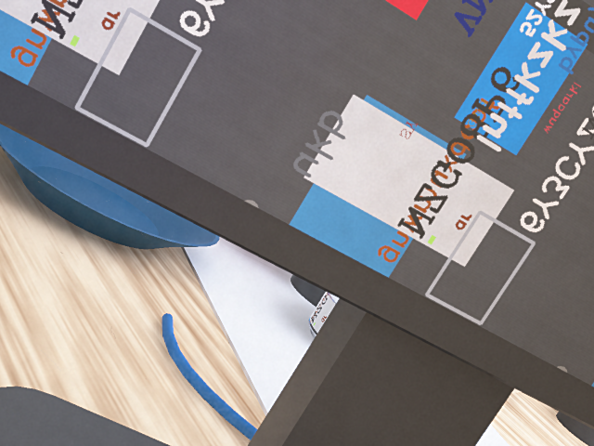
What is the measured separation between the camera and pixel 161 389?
0.40 m

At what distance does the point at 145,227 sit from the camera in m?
0.60

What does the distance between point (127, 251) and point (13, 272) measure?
0.409 feet

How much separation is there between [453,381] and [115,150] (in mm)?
122

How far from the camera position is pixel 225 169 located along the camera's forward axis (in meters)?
0.22

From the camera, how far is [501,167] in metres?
0.23

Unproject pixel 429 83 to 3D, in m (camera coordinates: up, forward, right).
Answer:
(0.036, 0.223, 0.034)

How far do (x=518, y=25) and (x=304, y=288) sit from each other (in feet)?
1.52

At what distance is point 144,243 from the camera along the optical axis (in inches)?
21.69

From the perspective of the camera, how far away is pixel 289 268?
0.765 feet

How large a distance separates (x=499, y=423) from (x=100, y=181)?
0.35 meters

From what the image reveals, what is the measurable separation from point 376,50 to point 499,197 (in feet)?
0.17

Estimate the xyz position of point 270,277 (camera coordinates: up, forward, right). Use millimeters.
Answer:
(-42, 669, -20)

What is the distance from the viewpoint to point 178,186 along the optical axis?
223 mm

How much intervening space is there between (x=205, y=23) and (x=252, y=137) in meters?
0.03

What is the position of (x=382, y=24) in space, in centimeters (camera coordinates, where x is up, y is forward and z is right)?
(5.0, 21.7, 2.2)

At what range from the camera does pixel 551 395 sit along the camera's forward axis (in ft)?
0.84

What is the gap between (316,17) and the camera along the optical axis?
0.703 ft
